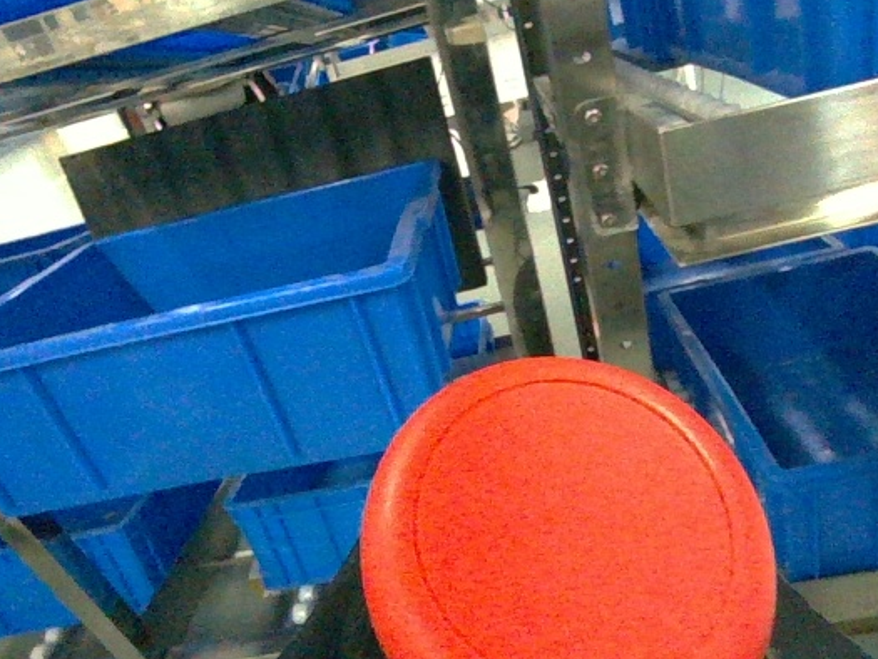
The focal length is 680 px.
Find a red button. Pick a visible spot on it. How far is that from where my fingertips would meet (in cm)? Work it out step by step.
Where the fingertips would meet: pixel (528, 462), depth ≈ 10.0 cm
Red button: pixel (569, 531), depth ≈ 6.5 cm
Ahead = object depth − fingertip depth = 6.5 − 10.0 = -3.5 cm
Right of the fingertips ≈ 0.1 cm
Down from the fingertips ≈ -0.1 cm
Distance = √(ahead² + right² + down²) = √((-3.5)² + 0.1² + (-0.1)²) = 3.5 cm
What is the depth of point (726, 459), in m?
0.069
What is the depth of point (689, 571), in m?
0.063
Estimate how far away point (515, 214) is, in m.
0.634
